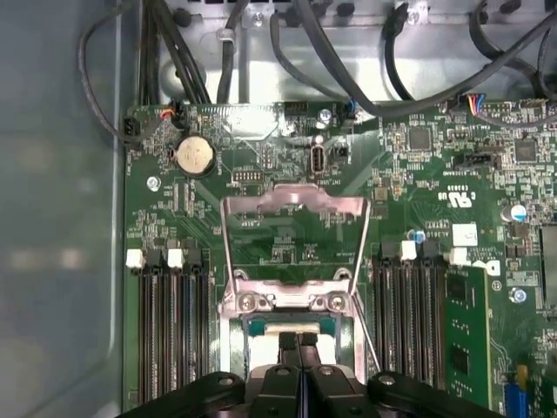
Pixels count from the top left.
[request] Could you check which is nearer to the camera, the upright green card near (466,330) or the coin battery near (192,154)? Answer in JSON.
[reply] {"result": "upright green card"}
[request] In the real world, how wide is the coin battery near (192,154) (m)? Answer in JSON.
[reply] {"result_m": 0.024}
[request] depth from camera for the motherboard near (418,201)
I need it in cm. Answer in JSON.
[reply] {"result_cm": 18.6}
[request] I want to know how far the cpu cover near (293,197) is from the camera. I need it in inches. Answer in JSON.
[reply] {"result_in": 7.2}
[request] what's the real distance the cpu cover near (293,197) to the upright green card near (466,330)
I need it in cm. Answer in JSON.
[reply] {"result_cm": 10.4}
